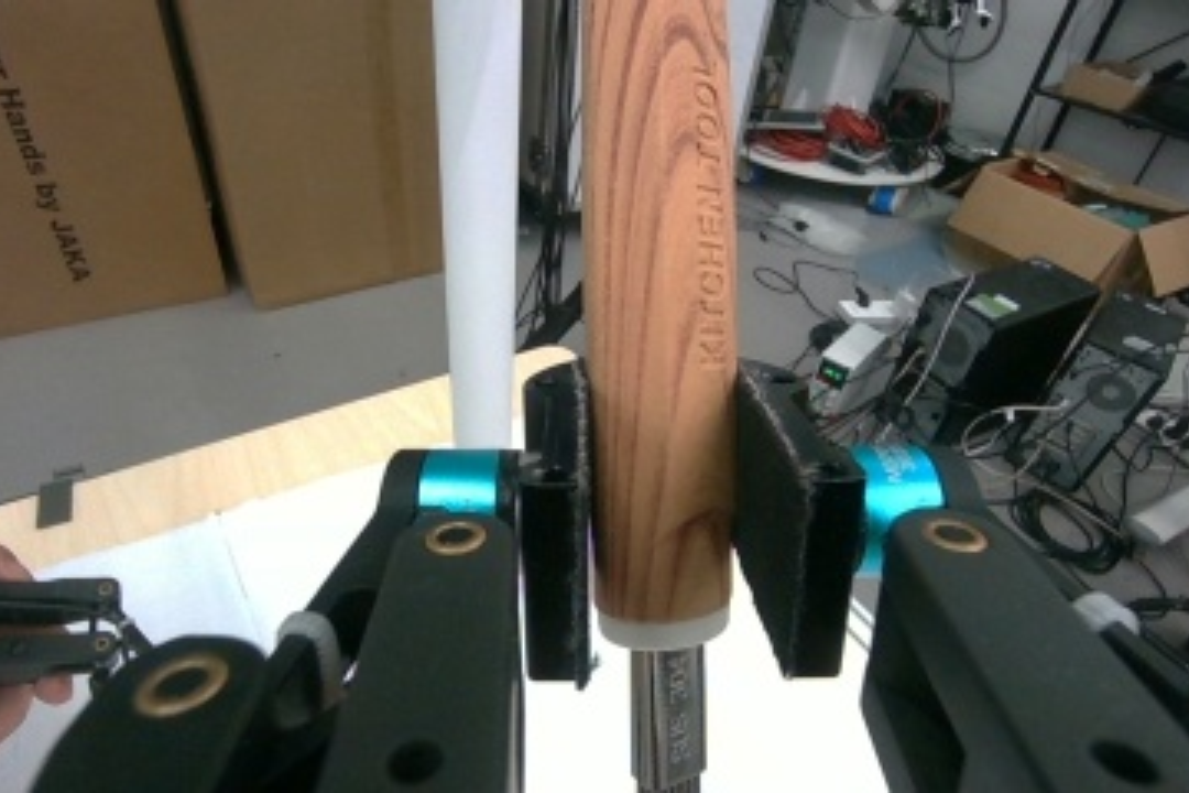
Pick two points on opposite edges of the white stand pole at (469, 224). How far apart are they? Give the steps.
True size ~ 1.8 cm
Edge pixels: (444, 224), (516, 224)
Size in the image = 516 - 444 = 72 px
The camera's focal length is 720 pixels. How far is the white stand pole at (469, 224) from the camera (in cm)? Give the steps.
Depth = focal length * true size / size in the image = 720 * 1.8 / 72 = 18.0 cm
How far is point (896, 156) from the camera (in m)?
2.739
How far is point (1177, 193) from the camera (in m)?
2.451
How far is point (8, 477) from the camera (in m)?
1.335
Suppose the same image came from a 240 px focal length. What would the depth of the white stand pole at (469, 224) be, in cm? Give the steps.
Depth = focal length * true size / size in the image = 240 * 1.8 / 72 = 6.0 cm
